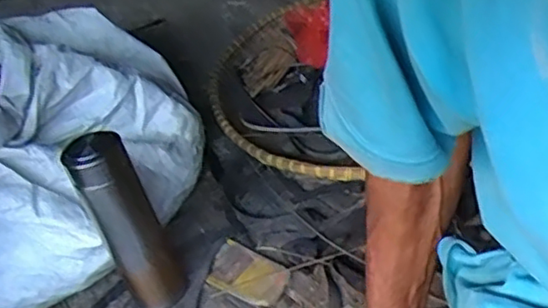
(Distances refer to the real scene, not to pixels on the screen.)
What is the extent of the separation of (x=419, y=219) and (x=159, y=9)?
0.953 metres

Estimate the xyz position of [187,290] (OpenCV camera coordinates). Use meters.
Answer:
(-0.101, 0.160, 0.756)

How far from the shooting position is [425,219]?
1.531 ft

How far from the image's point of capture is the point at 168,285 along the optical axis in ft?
2.375

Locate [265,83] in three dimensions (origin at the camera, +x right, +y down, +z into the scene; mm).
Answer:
(-13, -111, 1015)

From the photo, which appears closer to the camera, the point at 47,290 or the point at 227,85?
the point at 47,290

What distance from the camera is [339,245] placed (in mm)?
777

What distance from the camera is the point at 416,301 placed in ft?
1.617

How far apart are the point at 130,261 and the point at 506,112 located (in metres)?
0.530

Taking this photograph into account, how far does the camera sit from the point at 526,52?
220 millimetres

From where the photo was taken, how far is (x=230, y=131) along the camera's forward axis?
0.885 metres

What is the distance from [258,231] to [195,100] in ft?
0.883

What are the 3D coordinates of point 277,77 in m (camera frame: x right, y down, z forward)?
(0.006, -0.121, 1.020)

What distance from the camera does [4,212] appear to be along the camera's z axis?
694mm

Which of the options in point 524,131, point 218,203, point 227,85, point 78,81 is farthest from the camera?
point 227,85

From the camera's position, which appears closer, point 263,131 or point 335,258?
point 335,258

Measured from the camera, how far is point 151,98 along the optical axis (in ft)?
2.740

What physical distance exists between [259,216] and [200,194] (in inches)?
3.61

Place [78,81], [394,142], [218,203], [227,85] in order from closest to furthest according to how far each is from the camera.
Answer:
[394,142], [78,81], [218,203], [227,85]

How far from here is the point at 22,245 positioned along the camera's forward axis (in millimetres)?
715

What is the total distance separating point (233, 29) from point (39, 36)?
47.5 centimetres

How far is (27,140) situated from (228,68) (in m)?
0.379

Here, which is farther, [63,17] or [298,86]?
[298,86]
